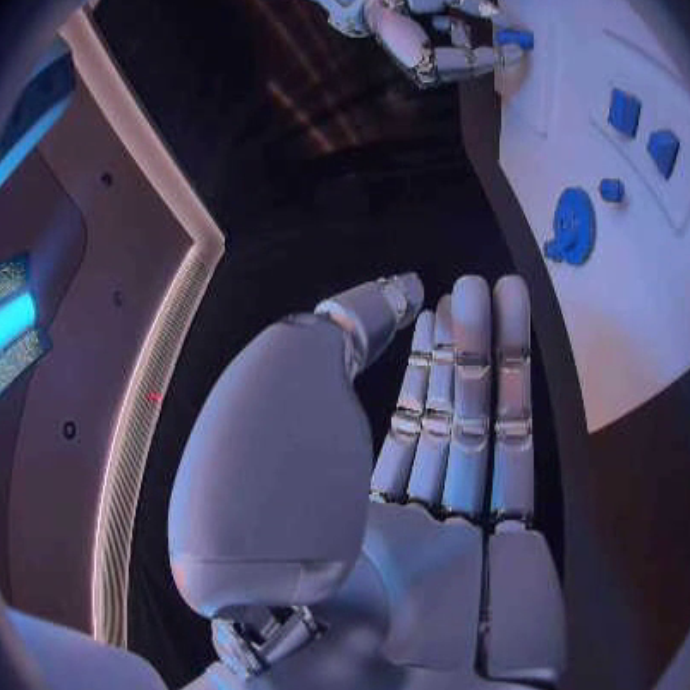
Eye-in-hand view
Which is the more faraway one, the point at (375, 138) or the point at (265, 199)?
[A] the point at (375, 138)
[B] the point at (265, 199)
[B]
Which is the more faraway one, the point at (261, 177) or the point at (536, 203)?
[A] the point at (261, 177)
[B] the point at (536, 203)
[A]
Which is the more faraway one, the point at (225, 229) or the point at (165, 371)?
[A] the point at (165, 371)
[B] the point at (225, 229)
[B]
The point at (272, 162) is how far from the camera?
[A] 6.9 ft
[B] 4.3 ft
[B]
